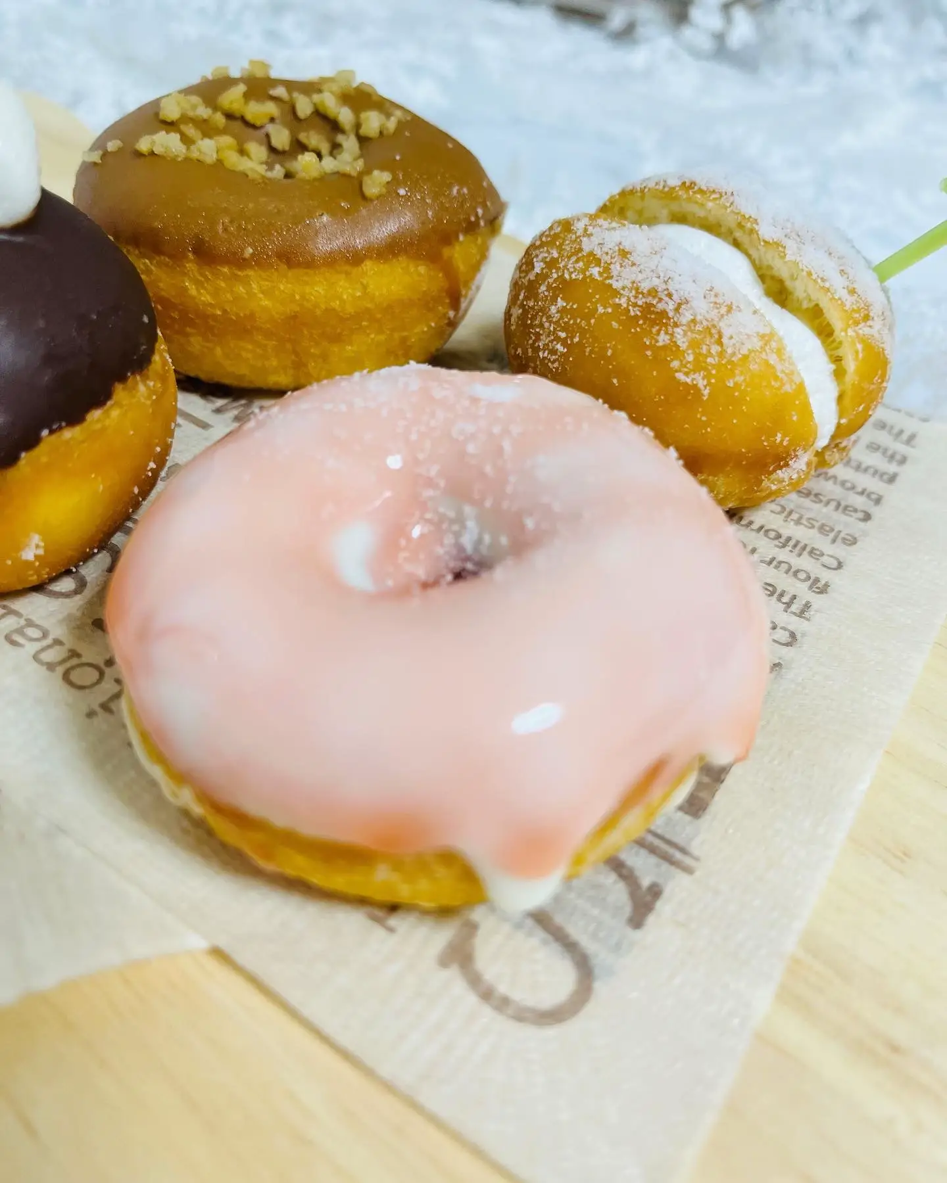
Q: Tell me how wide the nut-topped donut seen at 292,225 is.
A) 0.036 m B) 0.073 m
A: B)
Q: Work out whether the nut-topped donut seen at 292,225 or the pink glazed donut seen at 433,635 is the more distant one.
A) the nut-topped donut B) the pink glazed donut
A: A)
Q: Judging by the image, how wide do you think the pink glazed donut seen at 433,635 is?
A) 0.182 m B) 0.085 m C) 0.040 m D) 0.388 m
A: B)
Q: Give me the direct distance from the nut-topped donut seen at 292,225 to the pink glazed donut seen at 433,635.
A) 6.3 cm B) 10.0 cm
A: B)
